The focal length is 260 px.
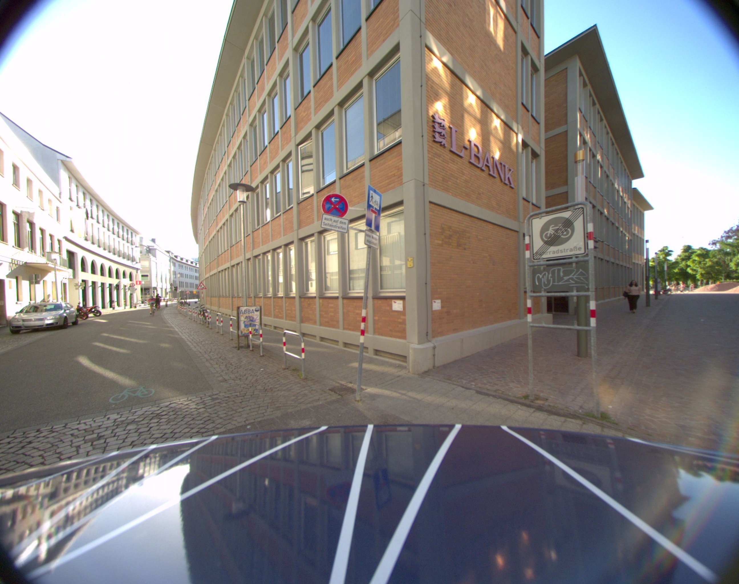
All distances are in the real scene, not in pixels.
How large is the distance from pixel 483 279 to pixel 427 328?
2760 mm

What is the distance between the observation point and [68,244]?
26.7m

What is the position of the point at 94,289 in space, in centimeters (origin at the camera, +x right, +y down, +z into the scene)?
(-3829, -72, 3597)

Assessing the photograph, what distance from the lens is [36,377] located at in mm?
5564

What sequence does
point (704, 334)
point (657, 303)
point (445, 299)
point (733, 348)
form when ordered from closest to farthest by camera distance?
point (445, 299) < point (733, 348) < point (704, 334) < point (657, 303)

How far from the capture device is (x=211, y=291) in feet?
81.1

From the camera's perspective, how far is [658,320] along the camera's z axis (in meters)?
11.4

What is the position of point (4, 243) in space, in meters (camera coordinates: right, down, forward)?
(-21.60, -3.03, 15.28)

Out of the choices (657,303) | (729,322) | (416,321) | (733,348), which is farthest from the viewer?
(657,303)

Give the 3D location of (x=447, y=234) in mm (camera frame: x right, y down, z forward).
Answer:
(1719, -1350, 5814)

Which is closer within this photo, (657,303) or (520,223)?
(520,223)

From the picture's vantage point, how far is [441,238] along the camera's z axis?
5.70 metres

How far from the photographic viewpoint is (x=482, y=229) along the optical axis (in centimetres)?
691

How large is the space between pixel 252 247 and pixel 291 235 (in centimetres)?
449

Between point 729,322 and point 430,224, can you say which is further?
point 729,322

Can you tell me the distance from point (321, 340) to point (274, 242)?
5.03 m

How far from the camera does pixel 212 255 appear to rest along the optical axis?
23666mm

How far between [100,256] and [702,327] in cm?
5783

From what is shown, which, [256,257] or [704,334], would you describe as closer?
[704,334]

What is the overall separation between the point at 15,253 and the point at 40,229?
18.2ft

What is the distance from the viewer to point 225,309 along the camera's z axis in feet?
61.3

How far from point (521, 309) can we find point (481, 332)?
8.73 ft

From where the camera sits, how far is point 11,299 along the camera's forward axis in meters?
15.5
